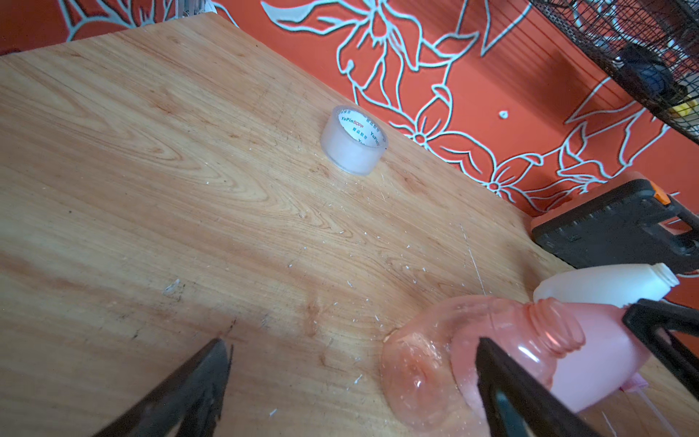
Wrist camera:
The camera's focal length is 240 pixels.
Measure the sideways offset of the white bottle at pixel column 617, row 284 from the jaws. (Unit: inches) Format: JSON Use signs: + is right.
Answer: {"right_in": 13.1}
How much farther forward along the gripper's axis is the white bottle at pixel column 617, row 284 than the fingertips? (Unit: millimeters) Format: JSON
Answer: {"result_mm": 173}
